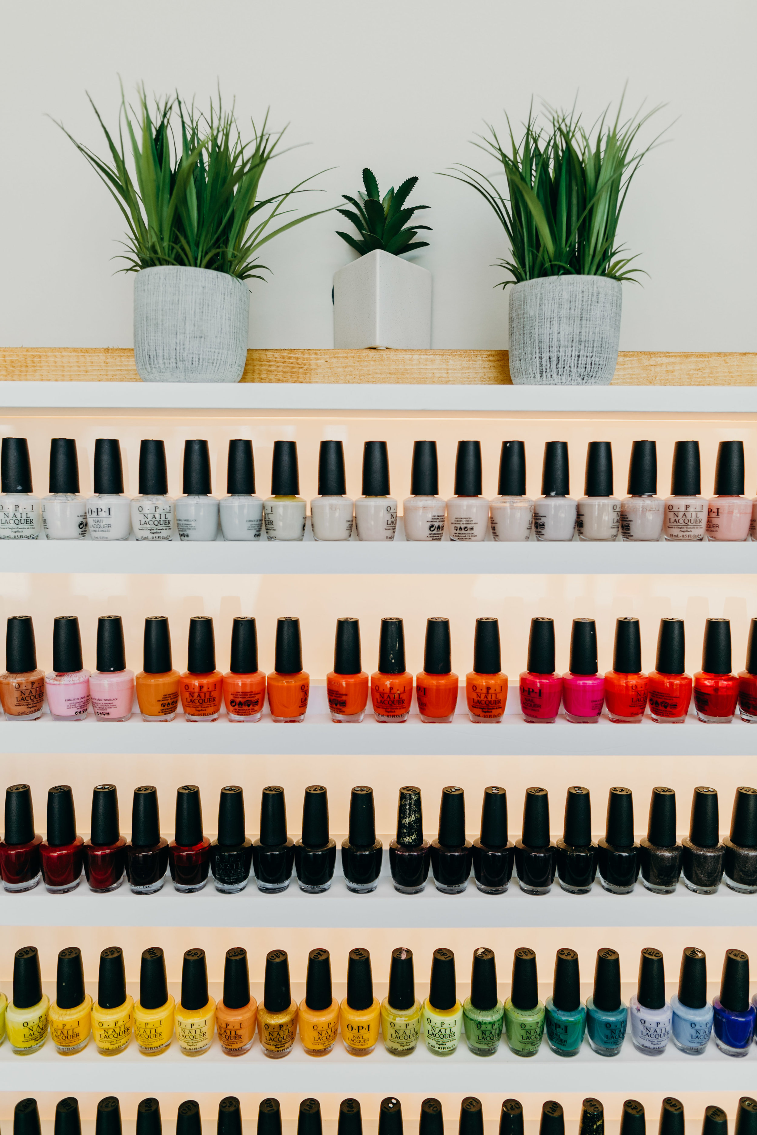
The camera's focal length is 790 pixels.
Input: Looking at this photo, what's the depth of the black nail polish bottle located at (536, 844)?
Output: ~24.6 inches
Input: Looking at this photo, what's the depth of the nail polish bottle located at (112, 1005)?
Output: ~24.6 inches
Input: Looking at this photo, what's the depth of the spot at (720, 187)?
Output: ~28.4 inches
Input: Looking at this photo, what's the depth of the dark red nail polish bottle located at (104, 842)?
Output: ~24.8 inches
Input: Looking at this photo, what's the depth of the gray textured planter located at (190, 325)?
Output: ~23.2 inches
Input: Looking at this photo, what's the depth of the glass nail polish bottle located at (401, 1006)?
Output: ~24.6 inches
